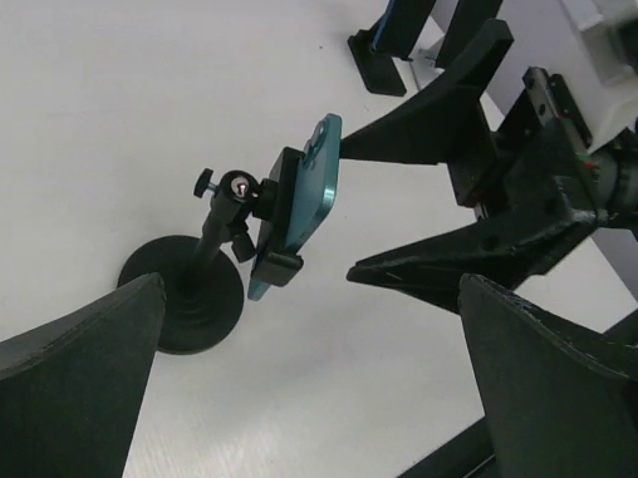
The depth of the black phone stand at (182, 296) is 429 mm.
Along the camera's viewing axis, point (15, 47) is 494 mm out.
The distance between the camera and point (401, 172) comes out to 655 mm.
Along the camera's viewing axis, point (614, 284) is 742 mm out.
